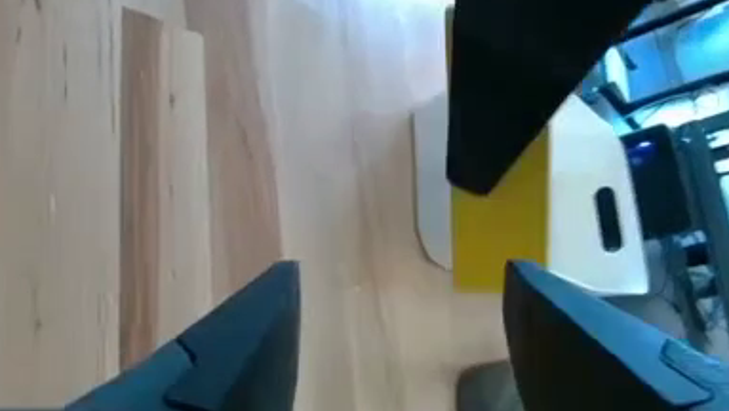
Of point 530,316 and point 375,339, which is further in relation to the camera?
point 375,339

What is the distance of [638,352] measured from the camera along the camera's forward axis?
0.239ft

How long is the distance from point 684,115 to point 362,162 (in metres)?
3.054

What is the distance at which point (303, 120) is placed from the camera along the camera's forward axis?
346 mm

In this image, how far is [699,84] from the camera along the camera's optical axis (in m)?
2.912

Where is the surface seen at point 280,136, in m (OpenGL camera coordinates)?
(-0.045, 0.037, -0.330)

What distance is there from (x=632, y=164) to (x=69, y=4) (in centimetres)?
275.7

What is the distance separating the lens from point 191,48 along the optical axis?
11.74 inches

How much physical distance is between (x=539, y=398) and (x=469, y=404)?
12.34 inches

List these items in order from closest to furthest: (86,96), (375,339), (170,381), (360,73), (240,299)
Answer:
(170,381), (240,299), (86,96), (375,339), (360,73)

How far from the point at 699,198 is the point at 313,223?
105.65 inches

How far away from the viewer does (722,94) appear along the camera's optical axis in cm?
288.2

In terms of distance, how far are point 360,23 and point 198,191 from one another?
19.6 centimetres

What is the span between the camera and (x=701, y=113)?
2934 mm

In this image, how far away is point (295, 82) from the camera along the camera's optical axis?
350 mm

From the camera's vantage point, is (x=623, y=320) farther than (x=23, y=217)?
No

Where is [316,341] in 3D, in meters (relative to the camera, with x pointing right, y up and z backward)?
(-0.024, -0.067, -0.308)

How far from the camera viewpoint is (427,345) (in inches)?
14.87

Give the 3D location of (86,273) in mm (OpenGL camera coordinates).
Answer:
(-103, -25, -228)

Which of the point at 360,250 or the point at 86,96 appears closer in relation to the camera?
the point at 86,96

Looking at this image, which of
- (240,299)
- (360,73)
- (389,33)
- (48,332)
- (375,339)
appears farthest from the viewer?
(389,33)

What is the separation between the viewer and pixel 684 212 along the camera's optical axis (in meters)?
2.516

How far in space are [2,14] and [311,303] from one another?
0.606ft
